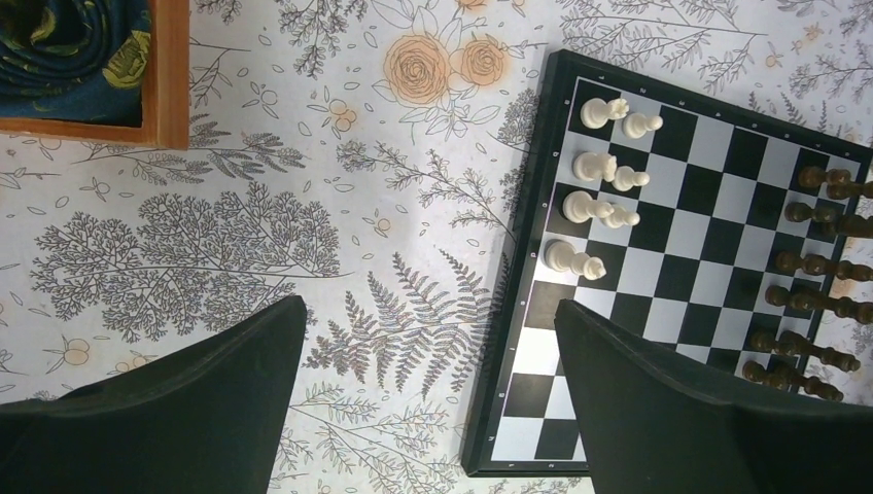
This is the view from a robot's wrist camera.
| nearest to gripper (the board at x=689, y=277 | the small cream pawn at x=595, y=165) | small cream pawn |
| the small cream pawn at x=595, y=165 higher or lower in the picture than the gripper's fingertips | higher |
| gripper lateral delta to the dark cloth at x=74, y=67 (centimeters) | left by 15.1 |
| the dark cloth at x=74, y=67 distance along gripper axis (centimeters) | 9.5 |
